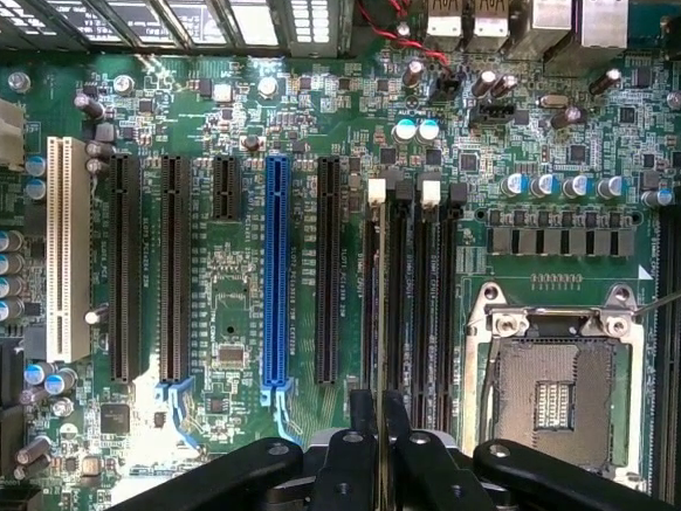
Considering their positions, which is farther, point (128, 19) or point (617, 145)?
point (617, 145)

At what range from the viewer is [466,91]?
0.625 ft

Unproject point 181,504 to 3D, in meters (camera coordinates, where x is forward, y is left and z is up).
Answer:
(0.078, 0.027, -0.043)

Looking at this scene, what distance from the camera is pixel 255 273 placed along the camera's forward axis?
0.190m

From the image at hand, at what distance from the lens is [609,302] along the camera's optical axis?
0.192 metres

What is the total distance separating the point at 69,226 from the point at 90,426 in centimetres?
8.4

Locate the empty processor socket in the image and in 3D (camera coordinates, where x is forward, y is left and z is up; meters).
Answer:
[558,392], at (0.191, -0.092, -0.057)

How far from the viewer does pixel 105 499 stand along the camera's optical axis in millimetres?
189

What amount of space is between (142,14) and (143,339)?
123mm

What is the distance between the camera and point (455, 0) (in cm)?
17.3

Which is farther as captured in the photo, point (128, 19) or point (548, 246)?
point (548, 246)

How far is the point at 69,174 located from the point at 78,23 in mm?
55

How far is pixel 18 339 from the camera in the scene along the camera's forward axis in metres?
0.185

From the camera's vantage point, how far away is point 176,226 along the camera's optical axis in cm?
18.0

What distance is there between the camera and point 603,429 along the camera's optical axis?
0.191m

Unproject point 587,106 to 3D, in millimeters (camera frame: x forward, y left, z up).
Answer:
(192, -104, 62)

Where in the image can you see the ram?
[379, 330]

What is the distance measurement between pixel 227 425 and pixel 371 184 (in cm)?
11.5
